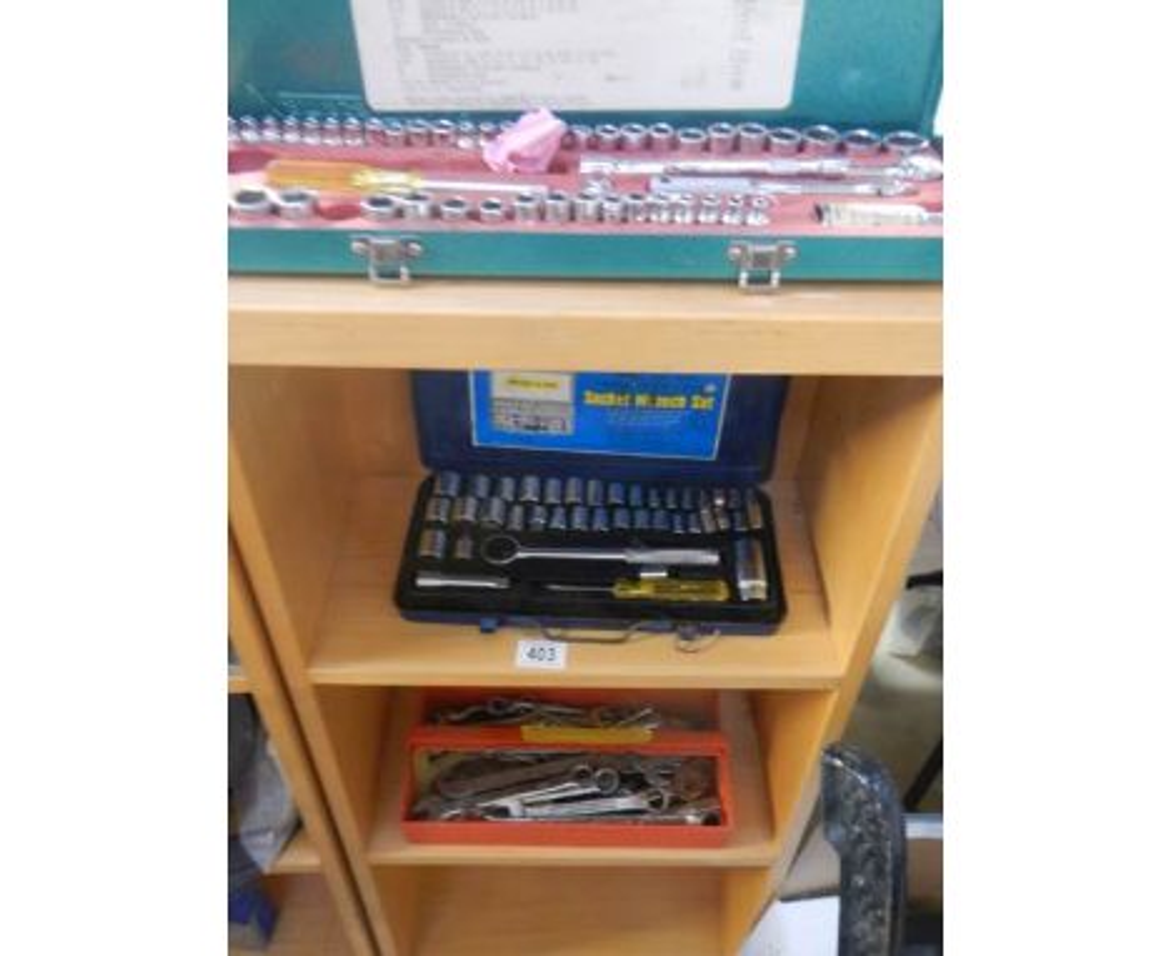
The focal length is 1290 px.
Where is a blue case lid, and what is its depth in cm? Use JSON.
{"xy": [604, 426], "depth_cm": 112.7}
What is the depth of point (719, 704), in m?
1.345
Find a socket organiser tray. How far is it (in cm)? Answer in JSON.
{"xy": [616, 546], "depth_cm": 109.4}
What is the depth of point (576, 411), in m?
1.121
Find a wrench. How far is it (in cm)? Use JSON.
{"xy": [776, 186], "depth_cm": 83.1}
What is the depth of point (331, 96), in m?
0.876
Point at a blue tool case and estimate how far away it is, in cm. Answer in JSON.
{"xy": [596, 501], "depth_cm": 113.9}
